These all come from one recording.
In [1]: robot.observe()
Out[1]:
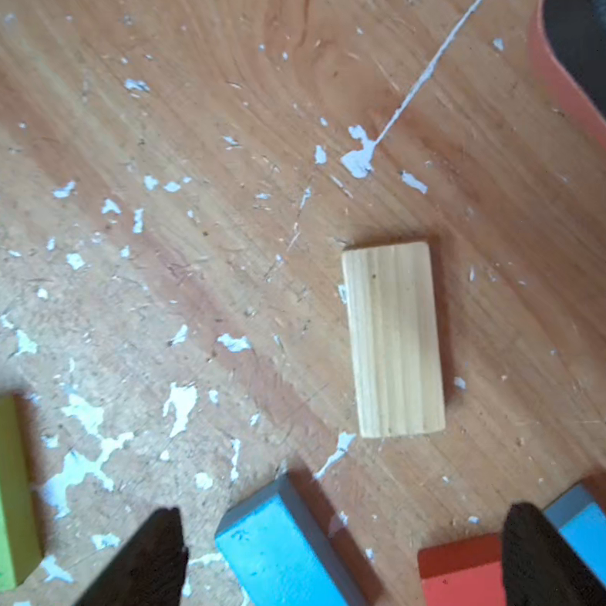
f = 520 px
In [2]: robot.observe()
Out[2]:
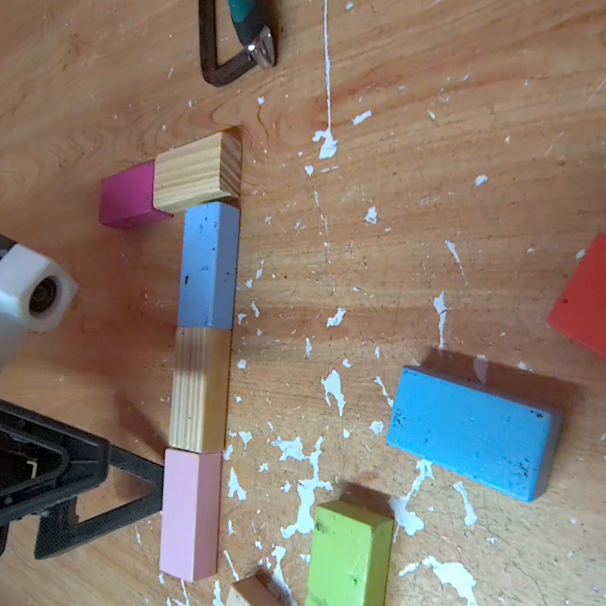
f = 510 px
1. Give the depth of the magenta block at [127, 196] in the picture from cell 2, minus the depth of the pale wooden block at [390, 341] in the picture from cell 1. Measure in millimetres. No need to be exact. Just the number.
137
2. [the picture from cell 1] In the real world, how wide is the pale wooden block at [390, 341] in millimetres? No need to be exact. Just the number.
30
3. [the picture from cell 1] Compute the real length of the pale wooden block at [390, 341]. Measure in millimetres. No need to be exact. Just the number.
61
